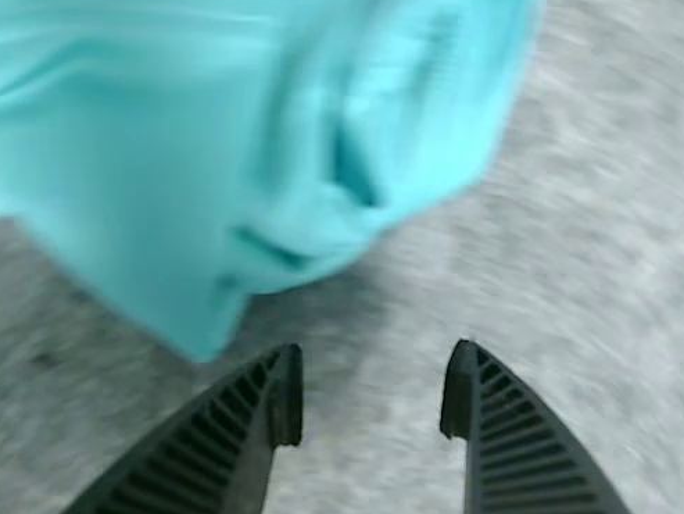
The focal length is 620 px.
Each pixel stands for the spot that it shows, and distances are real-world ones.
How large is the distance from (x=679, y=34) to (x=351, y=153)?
4.38 inches

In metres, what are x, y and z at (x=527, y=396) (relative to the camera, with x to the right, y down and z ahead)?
(0.032, 0.024, 0.106)

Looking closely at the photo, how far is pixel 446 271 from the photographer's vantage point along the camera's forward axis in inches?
6.23

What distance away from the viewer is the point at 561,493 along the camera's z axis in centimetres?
8.5

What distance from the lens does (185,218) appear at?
0.431ft

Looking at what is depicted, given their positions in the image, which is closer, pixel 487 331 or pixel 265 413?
pixel 265 413

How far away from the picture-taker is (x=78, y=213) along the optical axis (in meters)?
0.13

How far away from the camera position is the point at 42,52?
5.34 inches

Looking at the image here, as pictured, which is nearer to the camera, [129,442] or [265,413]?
[265,413]

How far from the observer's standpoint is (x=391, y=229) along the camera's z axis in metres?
0.16

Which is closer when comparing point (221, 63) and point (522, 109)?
point (221, 63)

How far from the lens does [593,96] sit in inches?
6.66

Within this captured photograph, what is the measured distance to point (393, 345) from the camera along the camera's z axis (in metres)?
0.15

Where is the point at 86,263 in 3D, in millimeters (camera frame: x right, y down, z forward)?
(-51, 1, 129)

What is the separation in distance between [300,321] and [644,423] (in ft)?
0.29

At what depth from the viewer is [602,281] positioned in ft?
0.52

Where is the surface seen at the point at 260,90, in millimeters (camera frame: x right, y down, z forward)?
(-17, -35, 131)

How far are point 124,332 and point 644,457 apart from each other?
12.9cm

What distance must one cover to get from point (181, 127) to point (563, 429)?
94 millimetres

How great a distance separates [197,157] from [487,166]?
0.251 feet

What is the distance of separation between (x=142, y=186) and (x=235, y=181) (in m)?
0.02
